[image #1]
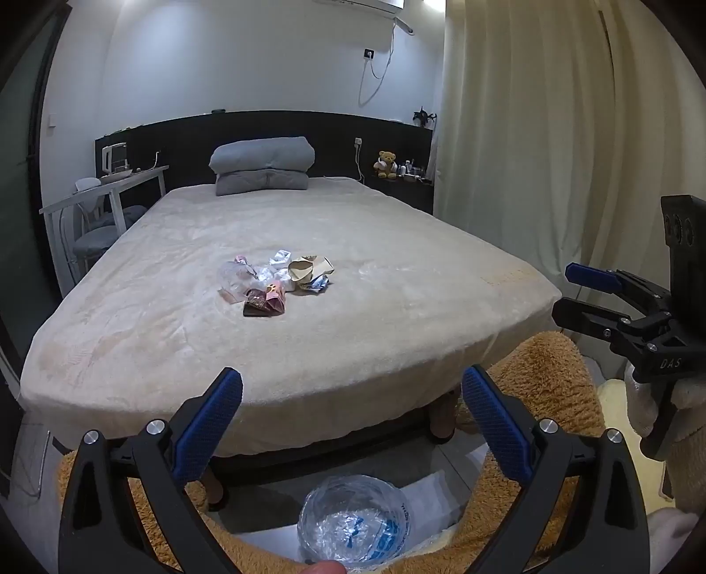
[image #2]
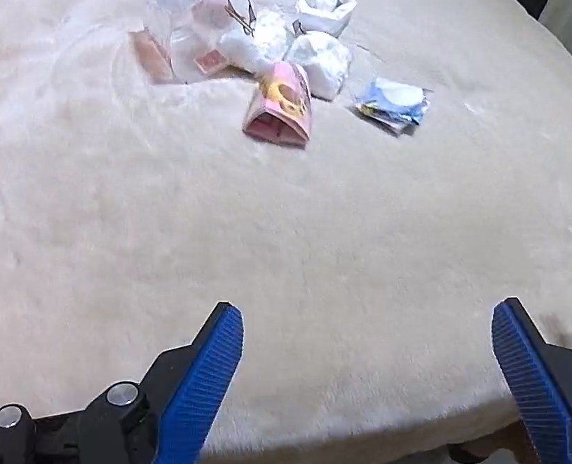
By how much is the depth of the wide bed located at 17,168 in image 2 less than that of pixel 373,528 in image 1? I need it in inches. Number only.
12.3

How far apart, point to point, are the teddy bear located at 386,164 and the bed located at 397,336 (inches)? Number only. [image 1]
82.4

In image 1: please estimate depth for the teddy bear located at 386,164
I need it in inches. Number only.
85.8

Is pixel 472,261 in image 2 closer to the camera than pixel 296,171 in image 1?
yes

